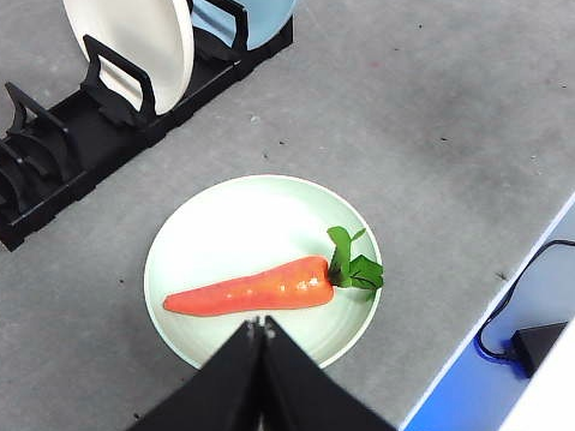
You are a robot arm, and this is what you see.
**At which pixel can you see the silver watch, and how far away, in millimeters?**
This image doesn't seem to have a silver watch in it.

**Find the carrot. Give the pixel, then the depth in millimeters.**
(251, 291), 447 mm

**Find a cream plate. Give the pixel, then the depth in millimeters.**
(125, 13), 562 mm

**Determine whether pixel (399, 293) is positioned at a distance of less than 190 mm from the camera. (Y/N)**
N.

